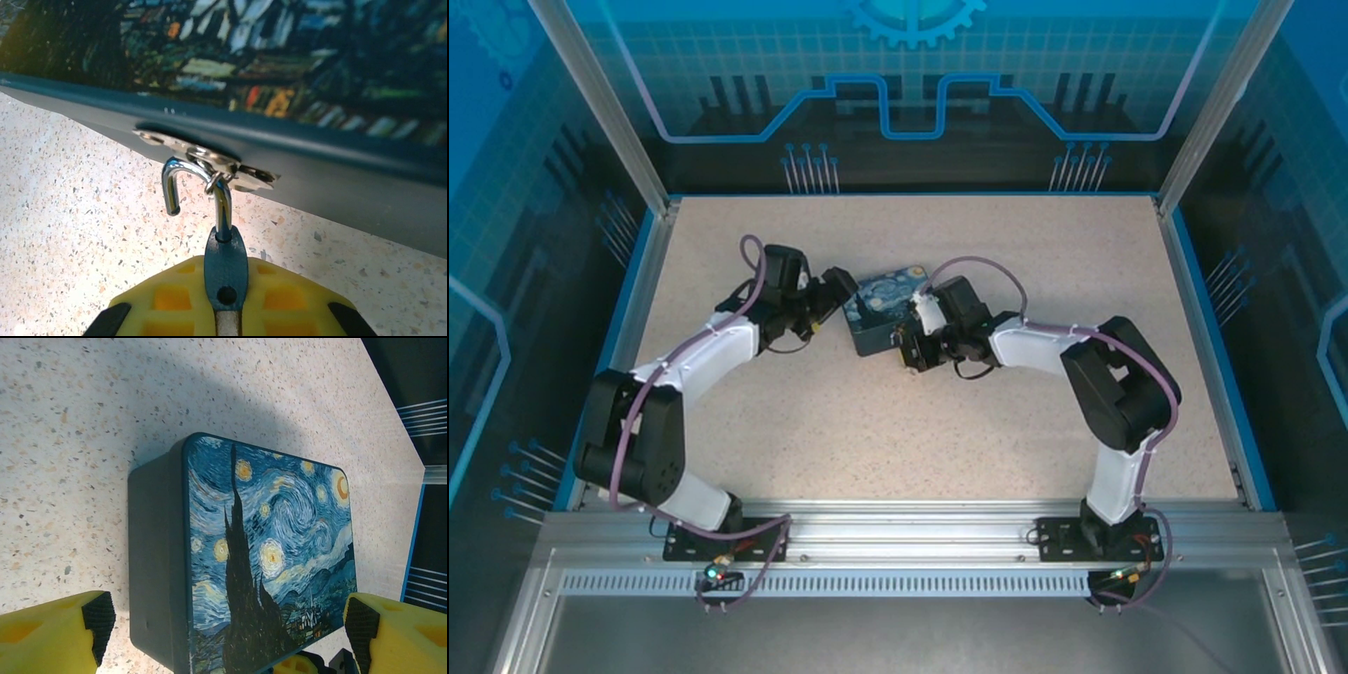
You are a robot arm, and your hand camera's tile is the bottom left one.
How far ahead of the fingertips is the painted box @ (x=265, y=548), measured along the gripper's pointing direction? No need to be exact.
0.07 metres forward.
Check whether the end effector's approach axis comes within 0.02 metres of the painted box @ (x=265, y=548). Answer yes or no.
No.
